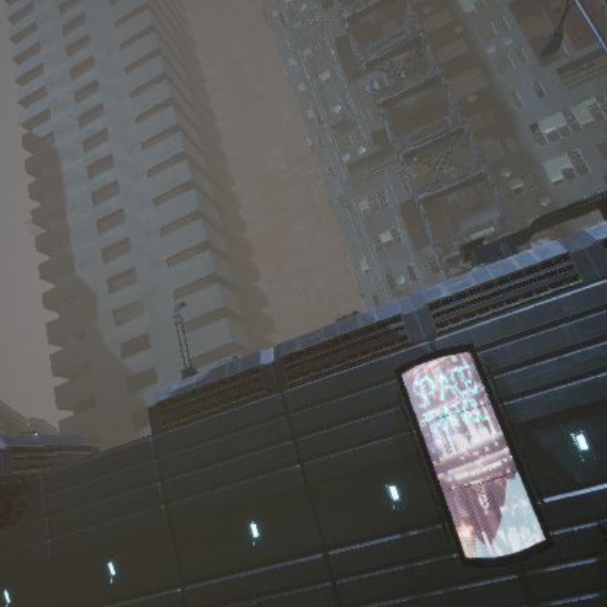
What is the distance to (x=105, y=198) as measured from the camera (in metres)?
43.6

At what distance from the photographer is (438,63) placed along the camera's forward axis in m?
34.4

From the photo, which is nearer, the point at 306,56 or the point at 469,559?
the point at 469,559

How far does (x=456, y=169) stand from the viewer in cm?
3195

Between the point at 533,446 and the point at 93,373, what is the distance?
3410 cm

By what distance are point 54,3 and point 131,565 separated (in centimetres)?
5810

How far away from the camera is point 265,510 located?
55.9ft

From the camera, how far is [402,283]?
32.3 m

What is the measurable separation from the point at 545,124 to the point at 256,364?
26650mm

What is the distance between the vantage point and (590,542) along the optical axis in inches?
539

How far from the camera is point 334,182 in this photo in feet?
130

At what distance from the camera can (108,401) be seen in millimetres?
37064

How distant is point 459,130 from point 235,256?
2155 cm

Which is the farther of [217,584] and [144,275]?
[144,275]

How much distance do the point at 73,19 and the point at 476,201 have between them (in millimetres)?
46379

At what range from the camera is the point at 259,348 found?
4037 centimetres

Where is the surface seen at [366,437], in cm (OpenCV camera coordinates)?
(224, 488, 1648)

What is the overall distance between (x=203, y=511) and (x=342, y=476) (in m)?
5.77

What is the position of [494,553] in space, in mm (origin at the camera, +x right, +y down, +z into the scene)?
(6055, 7998, 14326)

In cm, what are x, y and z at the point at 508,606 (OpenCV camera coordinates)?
(637, 944, 1387)

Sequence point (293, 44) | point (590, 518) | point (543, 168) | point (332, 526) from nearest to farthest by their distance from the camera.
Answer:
1. point (590, 518)
2. point (332, 526)
3. point (543, 168)
4. point (293, 44)

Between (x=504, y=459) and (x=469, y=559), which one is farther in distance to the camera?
(x=504, y=459)

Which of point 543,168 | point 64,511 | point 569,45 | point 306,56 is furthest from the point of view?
point 306,56
